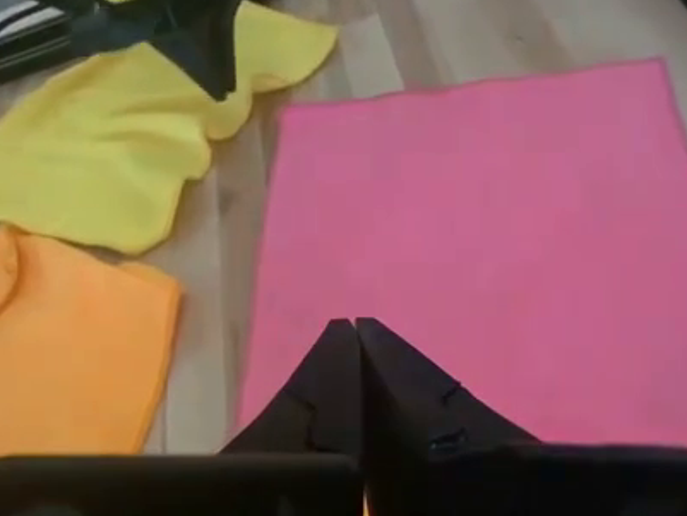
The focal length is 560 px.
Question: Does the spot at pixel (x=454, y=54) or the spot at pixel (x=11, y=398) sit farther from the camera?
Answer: The spot at pixel (x=454, y=54).

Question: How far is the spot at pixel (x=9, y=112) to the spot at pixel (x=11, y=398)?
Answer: ~33.1 cm.

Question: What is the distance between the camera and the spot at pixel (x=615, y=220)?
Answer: ~37.5 cm.

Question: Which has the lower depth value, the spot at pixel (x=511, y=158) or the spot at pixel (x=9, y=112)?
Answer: The spot at pixel (x=511, y=158).

